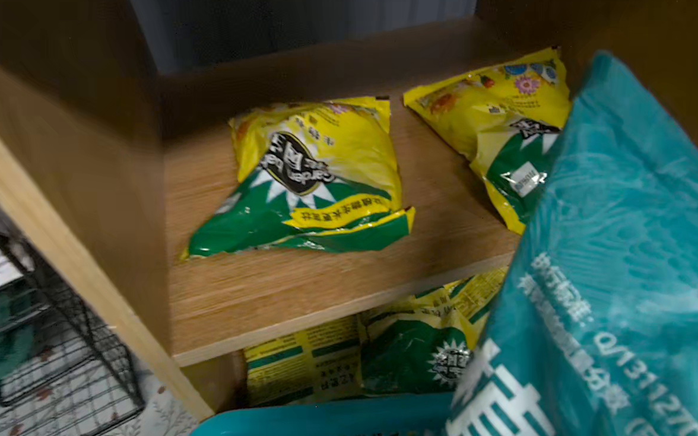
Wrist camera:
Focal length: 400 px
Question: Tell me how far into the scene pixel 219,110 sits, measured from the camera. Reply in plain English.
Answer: Approximately 31.9 cm.

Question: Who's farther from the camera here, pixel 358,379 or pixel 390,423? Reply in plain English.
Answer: The more distant is pixel 358,379.

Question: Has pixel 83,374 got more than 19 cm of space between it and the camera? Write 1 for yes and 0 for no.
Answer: 1

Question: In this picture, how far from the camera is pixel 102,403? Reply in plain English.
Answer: Pixel 102,403 sits about 33.8 cm away.

